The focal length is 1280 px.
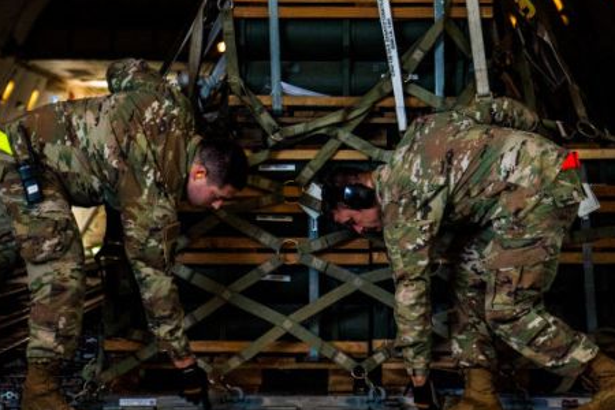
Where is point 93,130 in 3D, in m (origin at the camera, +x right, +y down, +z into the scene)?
(-1.13, -0.39, 6.72)

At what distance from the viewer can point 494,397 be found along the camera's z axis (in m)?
6.77

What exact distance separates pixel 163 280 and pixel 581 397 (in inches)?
95.3

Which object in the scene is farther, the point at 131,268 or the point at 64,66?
the point at 64,66

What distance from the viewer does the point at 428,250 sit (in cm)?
648

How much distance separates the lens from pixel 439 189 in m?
6.49

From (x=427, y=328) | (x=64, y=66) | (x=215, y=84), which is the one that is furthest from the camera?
(x=64, y=66)

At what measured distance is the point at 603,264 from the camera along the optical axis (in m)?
7.66

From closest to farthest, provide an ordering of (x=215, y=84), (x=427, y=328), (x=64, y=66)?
(x=427, y=328)
(x=215, y=84)
(x=64, y=66)

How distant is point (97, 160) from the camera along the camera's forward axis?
22.1 ft

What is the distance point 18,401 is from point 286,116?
7.64ft

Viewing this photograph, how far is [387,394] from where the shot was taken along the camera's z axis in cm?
720

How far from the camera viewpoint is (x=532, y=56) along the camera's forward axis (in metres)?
8.99

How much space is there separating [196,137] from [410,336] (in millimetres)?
1525

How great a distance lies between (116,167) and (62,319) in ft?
2.87

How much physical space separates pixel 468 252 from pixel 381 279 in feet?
1.83

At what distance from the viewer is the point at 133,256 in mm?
6522

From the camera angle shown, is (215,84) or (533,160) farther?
(215,84)

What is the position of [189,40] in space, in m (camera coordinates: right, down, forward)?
(-0.82, -1.14, 8.86)

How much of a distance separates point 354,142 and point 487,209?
1038mm

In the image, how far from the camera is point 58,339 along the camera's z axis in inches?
267

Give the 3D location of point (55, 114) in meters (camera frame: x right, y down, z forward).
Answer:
(-1.36, -0.49, 6.88)

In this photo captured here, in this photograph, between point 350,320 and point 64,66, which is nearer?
point 350,320
